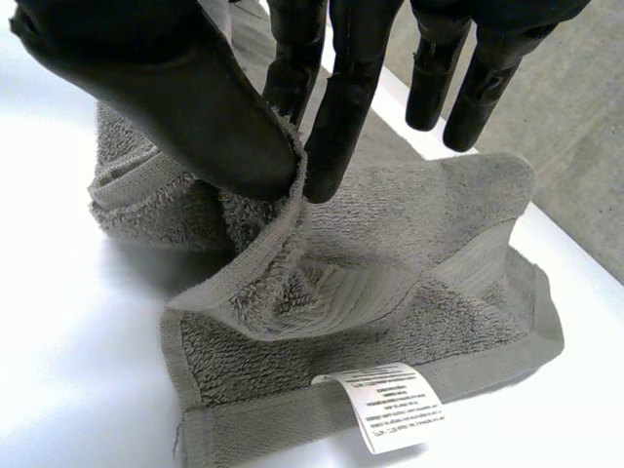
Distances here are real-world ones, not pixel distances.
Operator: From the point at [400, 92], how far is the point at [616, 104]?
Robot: 345 millimetres
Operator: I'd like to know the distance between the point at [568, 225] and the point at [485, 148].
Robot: 196 millimetres
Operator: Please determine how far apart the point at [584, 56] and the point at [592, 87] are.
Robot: 52 millimetres
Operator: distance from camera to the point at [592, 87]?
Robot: 577 millimetres
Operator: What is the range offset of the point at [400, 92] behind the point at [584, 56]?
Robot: 168 millimetres
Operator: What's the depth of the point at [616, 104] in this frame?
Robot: 556 millimetres
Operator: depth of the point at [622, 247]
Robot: 552 millimetres
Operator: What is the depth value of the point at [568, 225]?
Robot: 601 millimetres
